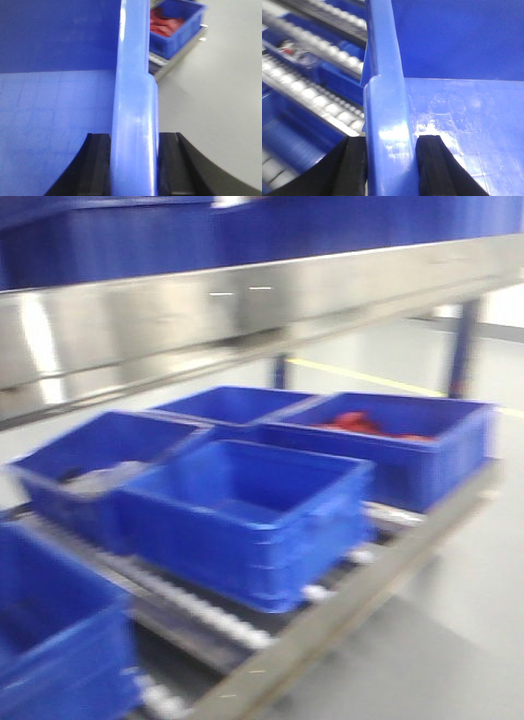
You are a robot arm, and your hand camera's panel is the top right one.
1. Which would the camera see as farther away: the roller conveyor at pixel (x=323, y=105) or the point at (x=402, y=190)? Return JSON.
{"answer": "roller conveyor at pixel (x=323, y=105)"}
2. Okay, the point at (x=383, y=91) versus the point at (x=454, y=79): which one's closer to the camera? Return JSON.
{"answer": "point at (x=383, y=91)"}
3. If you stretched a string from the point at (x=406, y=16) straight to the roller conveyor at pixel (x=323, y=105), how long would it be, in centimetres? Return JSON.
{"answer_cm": 34.9}
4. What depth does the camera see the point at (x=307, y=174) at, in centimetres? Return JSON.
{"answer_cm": 7.5}
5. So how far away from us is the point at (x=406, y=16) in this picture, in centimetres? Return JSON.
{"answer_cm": 24.0}
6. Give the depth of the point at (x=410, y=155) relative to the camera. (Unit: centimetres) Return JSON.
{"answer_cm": 9.7}
